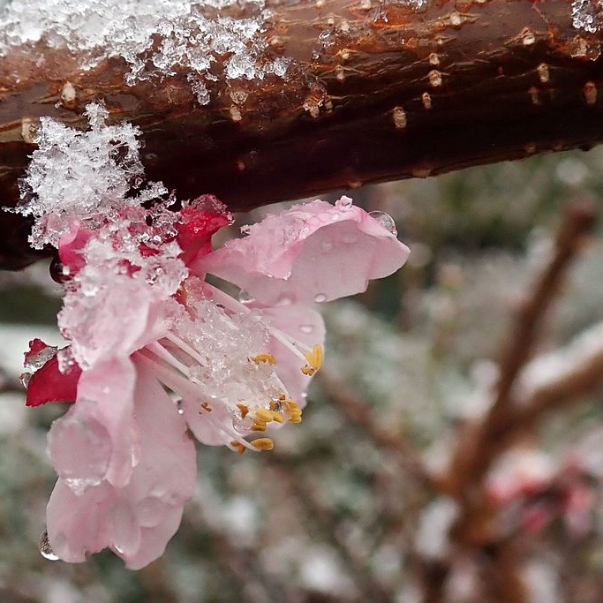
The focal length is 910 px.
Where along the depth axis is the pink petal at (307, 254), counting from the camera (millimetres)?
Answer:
63 millimetres.
